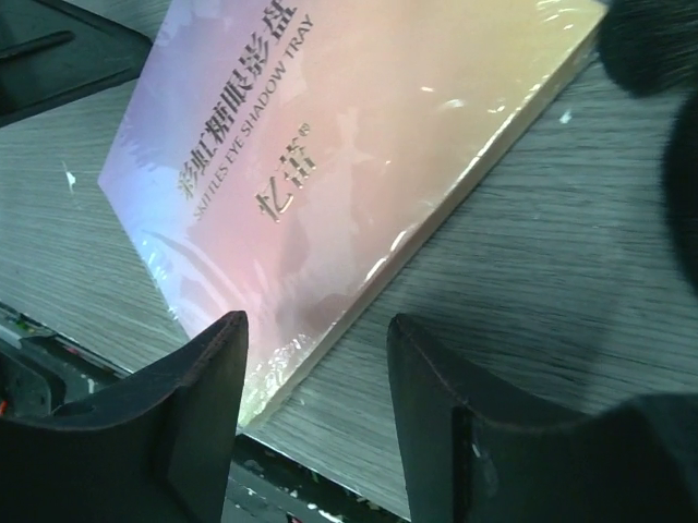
Q1. ok so the surface at x=207, y=485 and the surface at x=604, y=364, which one is further away from the camera in this shot
A1. The surface at x=604, y=364

Q2. Measure the surface at x=604, y=364 to the surface at x=207, y=485, straight line. Roughly is fine.
A2. 0.10 m

Q3. Work out which of the surface at x=490, y=402 and the surface at x=479, y=123 is closer to the camera.
A3. The surface at x=490, y=402

Q4. What depth does the camera see the surface at x=517, y=144 at? Roughly is fine.
A4. 0.13 m

Q5. For my depth test, please say which of the surface at x=406, y=160 and the surface at x=653, y=173 is the farther object.
A5. The surface at x=406, y=160

Q6. For the log: distance between the surface at x=479, y=123 and the surface at x=653, y=173? Roughly is fine.
A6. 0.04 m

